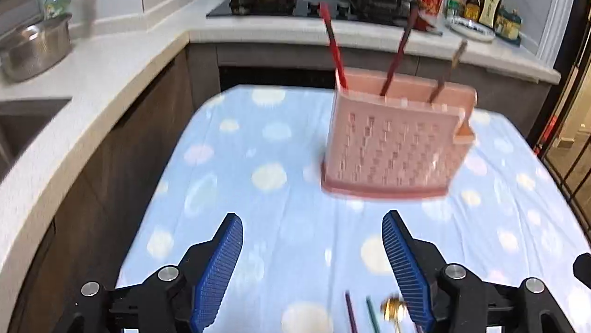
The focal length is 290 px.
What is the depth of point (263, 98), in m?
0.523
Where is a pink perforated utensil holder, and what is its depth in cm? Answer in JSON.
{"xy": [392, 143], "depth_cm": 31.4}
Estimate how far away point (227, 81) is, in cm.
83.6
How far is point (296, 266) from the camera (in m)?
0.284
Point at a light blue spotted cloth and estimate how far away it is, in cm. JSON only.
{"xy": [273, 174], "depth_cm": 38.7}
